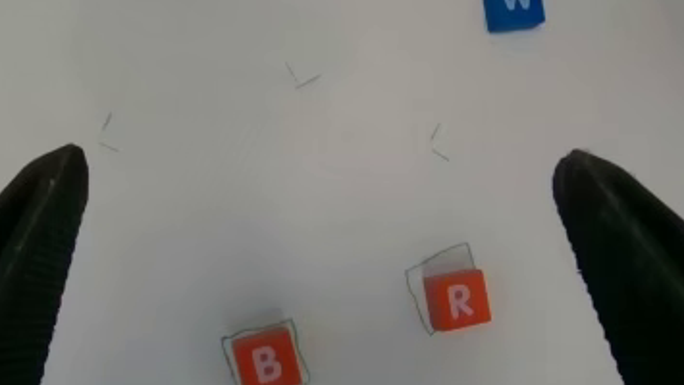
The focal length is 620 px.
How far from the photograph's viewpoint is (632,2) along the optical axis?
41.9 centimetres

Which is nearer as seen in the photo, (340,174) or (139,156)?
(139,156)

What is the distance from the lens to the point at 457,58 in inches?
14.89

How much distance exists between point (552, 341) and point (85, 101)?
0.978ft

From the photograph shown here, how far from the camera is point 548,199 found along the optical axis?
38.9 cm

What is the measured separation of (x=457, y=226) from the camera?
37.0 centimetres

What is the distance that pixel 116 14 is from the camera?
0.320 meters

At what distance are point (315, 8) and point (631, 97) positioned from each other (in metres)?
0.209

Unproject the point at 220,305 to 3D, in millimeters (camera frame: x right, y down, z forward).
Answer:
(-65, 60, 325)

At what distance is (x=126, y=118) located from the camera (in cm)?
31.8

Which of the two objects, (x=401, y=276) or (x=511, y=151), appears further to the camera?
(x=511, y=151)

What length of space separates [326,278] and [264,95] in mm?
106

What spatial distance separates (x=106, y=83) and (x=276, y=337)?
0.524 ft

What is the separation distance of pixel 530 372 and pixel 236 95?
0.233 meters

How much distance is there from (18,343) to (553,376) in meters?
0.352

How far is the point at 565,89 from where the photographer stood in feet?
1.309

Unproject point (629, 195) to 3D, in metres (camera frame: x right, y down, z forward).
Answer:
(0.046, 0.000, 0.106)

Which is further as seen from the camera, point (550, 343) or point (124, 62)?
point (550, 343)

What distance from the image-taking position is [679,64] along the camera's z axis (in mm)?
426

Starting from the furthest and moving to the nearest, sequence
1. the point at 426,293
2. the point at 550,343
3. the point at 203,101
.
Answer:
the point at 550,343, the point at 426,293, the point at 203,101

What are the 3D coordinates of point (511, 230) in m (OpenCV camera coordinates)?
(0.098, 0.022, 0.380)

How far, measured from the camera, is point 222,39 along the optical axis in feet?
1.103

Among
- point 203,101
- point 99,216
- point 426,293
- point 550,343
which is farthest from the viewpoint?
point 550,343
